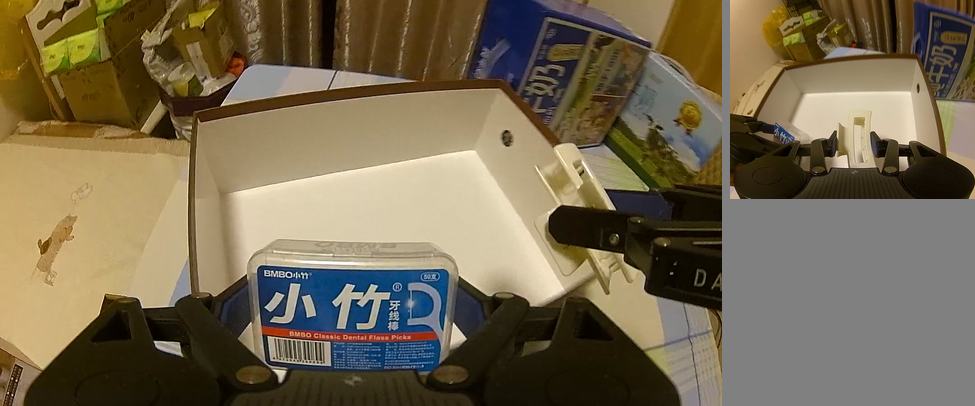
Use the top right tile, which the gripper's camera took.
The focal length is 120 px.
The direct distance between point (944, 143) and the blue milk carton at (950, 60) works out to 16.8 centimetres.
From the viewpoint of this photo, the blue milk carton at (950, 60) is 17.6 centimetres away.
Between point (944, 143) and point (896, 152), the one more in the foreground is point (896, 152).
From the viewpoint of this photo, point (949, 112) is 24.0 centimetres away.
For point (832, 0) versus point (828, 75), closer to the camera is point (828, 75).
